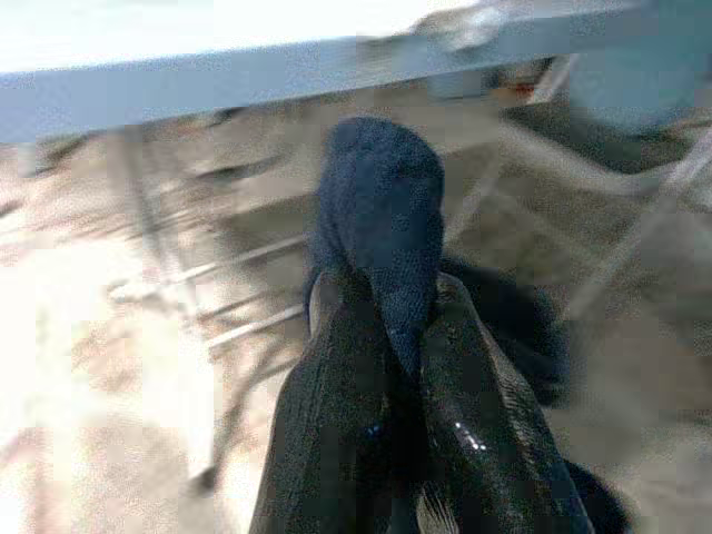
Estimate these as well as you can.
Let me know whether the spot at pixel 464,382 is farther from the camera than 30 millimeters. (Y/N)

Y.

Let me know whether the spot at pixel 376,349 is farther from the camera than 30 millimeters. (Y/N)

Y.

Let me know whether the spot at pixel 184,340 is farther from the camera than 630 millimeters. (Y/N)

Y.

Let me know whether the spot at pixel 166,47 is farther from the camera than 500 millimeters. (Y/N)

N.

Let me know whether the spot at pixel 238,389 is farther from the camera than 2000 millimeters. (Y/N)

N.

